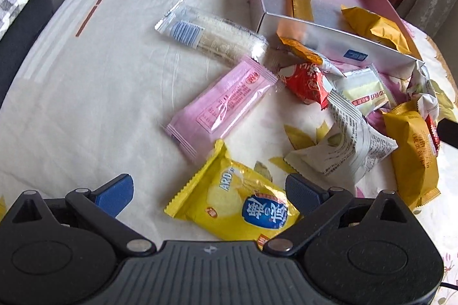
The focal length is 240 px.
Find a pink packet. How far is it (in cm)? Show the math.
Position in the image: (224, 107)
Edge pixels: (204, 91), (238, 122)
Size in pixels = sqrt((238 - 204)**2 + (122 - 91)**2) = 46 px
Real size ~ 3.6 cm
Depth = focal length * real size / size in pixels = 240 * 3.6 / 46 = 18.8 cm
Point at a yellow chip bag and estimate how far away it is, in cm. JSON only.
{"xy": [237, 205], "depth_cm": 15.0}
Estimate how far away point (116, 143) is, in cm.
18.4
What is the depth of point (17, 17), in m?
0.227
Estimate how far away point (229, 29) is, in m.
0.224
